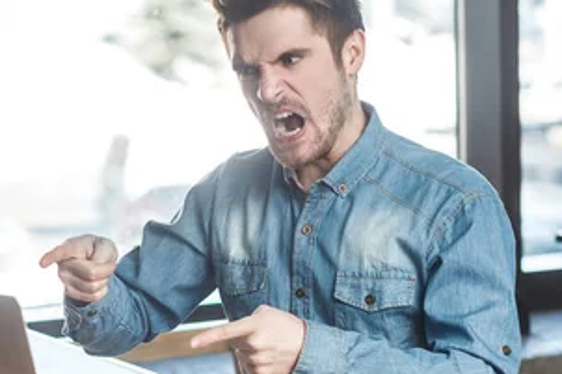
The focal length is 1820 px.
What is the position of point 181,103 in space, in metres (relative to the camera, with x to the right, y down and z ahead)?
(-0.21, -0.18, 3.90)

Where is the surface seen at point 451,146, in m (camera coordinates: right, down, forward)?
(0.39, -0.09, 4.23)

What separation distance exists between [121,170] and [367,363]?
1.75 m

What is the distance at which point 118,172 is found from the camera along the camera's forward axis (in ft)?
12.7

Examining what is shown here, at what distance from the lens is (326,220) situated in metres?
2.49

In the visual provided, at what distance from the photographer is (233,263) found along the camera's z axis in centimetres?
260

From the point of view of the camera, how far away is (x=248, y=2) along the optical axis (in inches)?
97.4

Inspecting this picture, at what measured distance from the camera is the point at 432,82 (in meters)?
4.18

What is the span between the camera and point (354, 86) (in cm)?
253

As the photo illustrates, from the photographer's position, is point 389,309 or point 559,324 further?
point 559,324

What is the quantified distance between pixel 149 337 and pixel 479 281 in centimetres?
57

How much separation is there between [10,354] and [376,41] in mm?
2365

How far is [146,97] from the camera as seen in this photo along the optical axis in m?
3.86

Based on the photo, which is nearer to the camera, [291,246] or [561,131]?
[291,246]

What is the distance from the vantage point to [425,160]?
2.48m

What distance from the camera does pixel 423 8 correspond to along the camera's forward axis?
4141 millimetres

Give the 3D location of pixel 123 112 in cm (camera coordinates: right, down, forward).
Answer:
(-33, -16, 383)

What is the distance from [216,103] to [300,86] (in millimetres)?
1498

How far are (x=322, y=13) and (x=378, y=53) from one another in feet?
5.46

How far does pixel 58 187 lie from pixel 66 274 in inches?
54.5

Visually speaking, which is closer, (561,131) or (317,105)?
(317,105)
